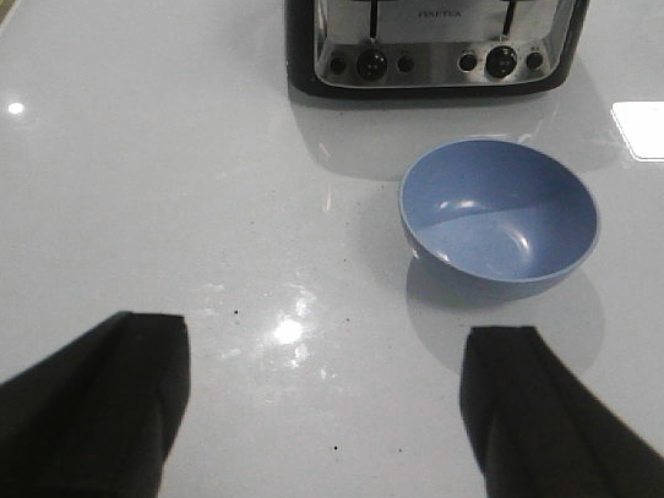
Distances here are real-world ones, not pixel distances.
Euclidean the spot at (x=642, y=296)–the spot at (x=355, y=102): 302 mm
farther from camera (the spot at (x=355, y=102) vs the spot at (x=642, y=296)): the spot at (x=355, y=102)
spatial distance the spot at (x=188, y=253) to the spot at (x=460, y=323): 208 mm
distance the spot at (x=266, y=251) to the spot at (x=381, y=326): 108 mm
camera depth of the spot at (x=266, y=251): 461 mm
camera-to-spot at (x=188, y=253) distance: 460 mm
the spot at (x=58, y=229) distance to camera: 478 mm
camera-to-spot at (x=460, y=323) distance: 419 mm
